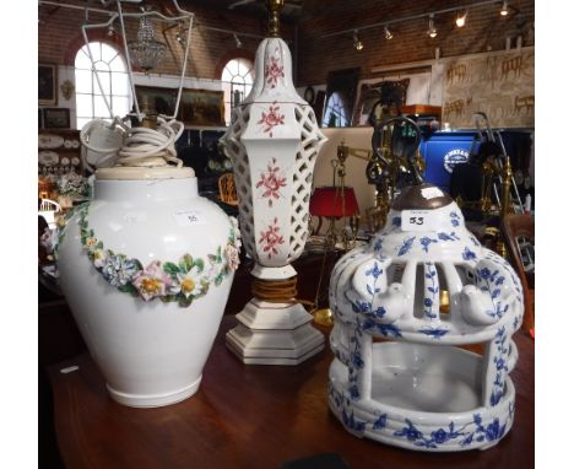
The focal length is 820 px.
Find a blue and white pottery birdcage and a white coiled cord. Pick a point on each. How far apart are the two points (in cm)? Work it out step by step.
Blue and white pottery birdcage: pixel (424, 337), depth: about 96.4 cm
White coiled cord: pixel (130, 144), depth: about 112.9 cm
Gap across the image: about 45.1 cm
Depth gap = 112.9 - 96.4 = 16.5 cm
Total distance = sqrt(gap across the image^2 + depth gap^2) = sqrt(45.1^2 + 16.5^2) = 48.0 cm
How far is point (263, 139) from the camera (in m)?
1.199
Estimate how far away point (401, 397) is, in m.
1.123
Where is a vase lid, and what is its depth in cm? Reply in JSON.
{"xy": [144, 173], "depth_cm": 108.6}
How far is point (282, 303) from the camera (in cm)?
131.1
